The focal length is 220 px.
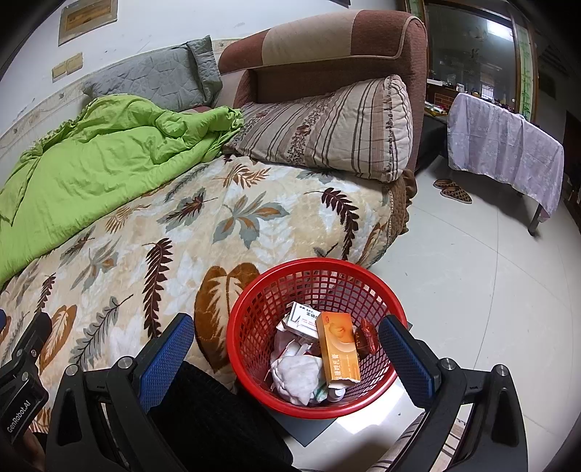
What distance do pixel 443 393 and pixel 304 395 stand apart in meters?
0.201

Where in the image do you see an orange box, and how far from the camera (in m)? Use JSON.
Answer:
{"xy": [338, 349], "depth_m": 0.260}

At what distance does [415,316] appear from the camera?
0.662 meters

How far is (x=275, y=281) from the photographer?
306 mm

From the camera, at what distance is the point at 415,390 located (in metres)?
0.064

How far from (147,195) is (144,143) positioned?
9.82 inches

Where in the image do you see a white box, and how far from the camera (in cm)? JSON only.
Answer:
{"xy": [303, 320], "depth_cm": 30.8}

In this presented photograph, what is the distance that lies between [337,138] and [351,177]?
10.4cm

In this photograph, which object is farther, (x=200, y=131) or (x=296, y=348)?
(x=200, y=131)

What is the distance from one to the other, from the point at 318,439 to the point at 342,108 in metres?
0.754

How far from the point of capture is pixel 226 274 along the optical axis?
0.318 m

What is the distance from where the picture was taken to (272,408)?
17.1 centimetres

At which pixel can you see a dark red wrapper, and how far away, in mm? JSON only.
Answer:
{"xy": [365, 340], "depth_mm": 257}

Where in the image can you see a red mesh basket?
[254,309]

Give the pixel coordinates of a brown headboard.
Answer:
[327,47]

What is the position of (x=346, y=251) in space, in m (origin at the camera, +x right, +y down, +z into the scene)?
(0.119, 0.002, 0.429)

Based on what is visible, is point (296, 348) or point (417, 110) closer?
point (296, 348)

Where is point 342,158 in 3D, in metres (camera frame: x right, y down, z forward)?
(0.128, -0.213, 0.473)

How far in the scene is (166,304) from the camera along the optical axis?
0.912 feet

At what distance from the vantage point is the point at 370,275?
11.04 inches

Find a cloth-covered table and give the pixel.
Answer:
(505, 145)

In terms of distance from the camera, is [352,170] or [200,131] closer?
[352,170]

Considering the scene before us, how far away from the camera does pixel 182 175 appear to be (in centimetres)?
65.5
